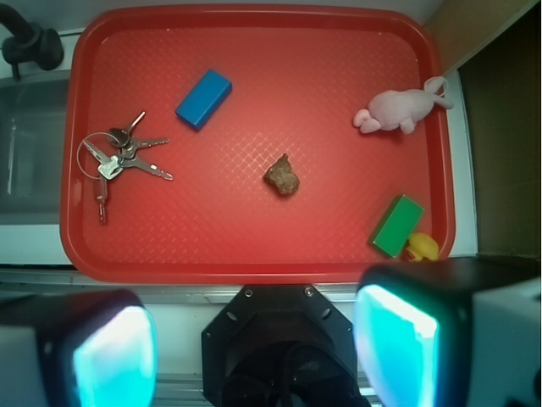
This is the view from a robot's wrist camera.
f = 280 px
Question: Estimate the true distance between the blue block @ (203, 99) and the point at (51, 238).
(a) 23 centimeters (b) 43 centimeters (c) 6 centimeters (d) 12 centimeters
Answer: (a)

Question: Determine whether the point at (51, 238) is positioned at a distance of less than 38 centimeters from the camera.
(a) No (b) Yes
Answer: (b)

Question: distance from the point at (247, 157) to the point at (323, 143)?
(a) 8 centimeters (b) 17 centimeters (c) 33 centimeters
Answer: (a)

